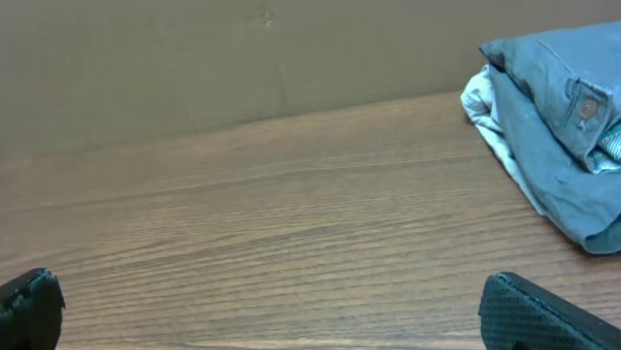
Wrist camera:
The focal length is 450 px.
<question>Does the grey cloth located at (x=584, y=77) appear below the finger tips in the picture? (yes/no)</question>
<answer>no</answer>
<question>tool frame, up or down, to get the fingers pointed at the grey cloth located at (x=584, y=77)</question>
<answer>down</answer>
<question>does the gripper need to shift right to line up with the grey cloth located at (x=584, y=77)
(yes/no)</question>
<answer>yes</answer>
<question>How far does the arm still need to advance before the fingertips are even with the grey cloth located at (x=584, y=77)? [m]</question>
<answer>around 0.262 metres</answer>
